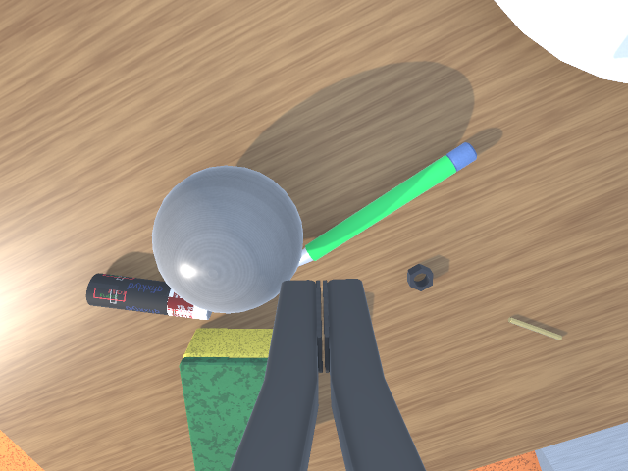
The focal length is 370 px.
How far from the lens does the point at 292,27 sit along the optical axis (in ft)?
0.555

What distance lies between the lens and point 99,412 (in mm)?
257

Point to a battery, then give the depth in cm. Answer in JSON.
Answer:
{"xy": [139, 296], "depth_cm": 20.2}

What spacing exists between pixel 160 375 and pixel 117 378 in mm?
29

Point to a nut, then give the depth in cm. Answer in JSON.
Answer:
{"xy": [424, 282], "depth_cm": 21.5}

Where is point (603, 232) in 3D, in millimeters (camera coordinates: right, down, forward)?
(161, -2, 208)

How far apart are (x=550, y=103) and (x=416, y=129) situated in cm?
6.5

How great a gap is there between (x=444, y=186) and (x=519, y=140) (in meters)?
0.042

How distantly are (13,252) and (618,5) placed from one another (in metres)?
0.320

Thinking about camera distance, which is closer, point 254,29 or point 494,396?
point 254,29

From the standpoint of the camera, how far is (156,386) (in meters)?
0.248

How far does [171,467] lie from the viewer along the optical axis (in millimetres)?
278

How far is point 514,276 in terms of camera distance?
21.8 cm

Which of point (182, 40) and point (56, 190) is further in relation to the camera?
point (56, 190)

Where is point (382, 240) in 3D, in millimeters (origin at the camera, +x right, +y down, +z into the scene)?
(38, 3, 209)

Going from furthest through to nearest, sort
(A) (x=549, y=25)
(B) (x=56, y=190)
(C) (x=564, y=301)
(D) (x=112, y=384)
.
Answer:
(D) (x=112, y=384)
(C) (x=564, y=301)
(B) (x=56, y=190)
(A) (x=549, y=25)

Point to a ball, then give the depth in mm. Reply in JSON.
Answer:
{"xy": [227, 238], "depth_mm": 139}

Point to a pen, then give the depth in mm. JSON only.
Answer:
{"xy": [390, 202], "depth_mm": 190}

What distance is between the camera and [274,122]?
0.606 ft

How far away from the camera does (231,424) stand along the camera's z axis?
0.710ft

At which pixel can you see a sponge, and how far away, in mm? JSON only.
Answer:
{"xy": [222, 391], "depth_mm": 207}

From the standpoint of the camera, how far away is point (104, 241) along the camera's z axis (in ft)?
0.684
